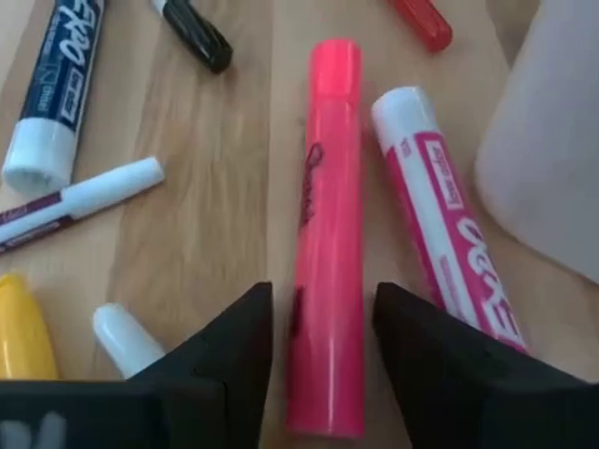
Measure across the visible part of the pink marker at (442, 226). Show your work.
Real size ≈ 1.5 cm
Endpoints: (413, 238), (471, 215)
Size in pixels = √((471 - 413)² + (238 - 215)²) = 62 px
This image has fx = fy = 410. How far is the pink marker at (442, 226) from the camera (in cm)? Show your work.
Distance = focal length × real size / size in pixels = 410 × 1.5 / 62 = 9.9 cm
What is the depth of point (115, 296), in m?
0.114
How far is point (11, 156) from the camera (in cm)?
11.7
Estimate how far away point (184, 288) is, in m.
0.114
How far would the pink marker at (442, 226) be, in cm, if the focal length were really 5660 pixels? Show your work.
Distance = focal length × real size / size in pixels = 5660 × 1.5 / 62 = 136.9 cm
